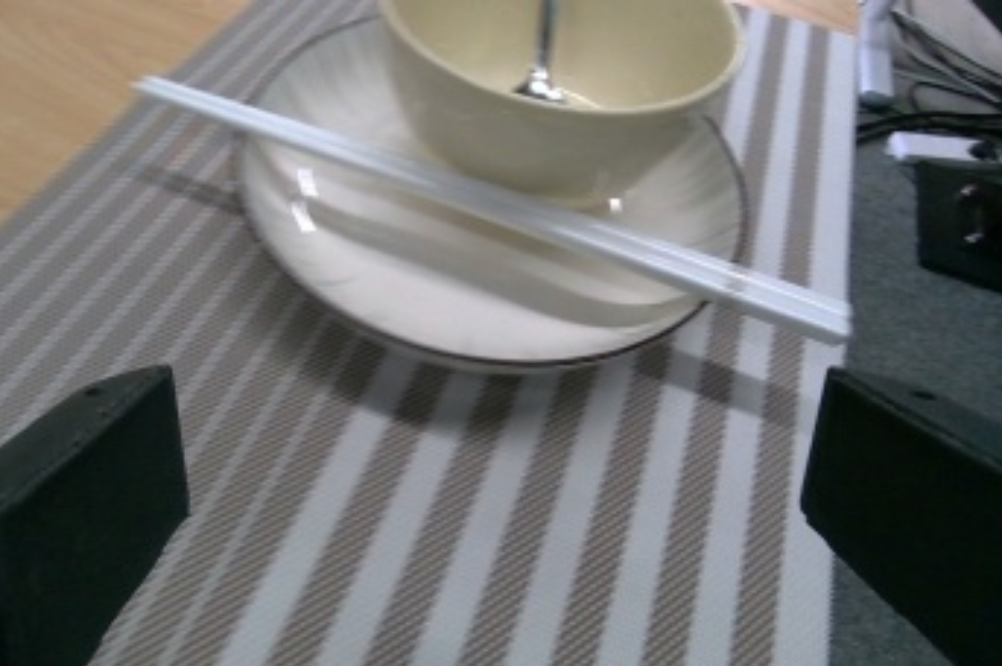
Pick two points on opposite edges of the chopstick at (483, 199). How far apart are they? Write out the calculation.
Actual size ≈ 25.2 cm
Edges: (141, 79), (849, 327)
Size in pixels = √((849 - 141)² + (327 - 79)²) = 750 px
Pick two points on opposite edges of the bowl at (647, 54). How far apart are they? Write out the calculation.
Actual size ≈ 9.4 cm
Edges: (401, 103), (711, 103)
Size in pixels = 711 - 401 = 310 px
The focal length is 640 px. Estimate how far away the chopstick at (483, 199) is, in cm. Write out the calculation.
Distance from the camera = focal length · actual size / size in pixels = 640 · 25.2 / 750 = 21.5 cm
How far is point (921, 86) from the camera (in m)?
1.42
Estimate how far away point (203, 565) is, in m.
0.17
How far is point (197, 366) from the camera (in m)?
0.21
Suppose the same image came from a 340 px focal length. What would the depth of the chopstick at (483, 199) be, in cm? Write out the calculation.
Distance from the camera = focal length · actual size / size in pixels = 340 · 25.2 / 750 = 11.4 cm
